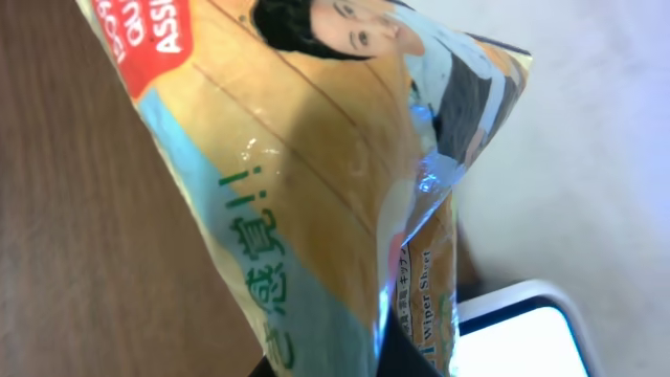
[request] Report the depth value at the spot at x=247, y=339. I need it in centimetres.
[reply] about 18.1 centimetres
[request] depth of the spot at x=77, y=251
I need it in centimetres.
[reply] about 16.0 centimetres
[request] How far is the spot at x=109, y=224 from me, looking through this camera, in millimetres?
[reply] about 169 millimetres
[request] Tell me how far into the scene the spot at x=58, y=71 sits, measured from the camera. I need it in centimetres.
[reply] about 17.9 centimetres
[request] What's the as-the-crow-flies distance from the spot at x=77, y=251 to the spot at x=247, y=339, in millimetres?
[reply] about 94 millimetres
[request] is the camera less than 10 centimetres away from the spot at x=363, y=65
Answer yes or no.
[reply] yes
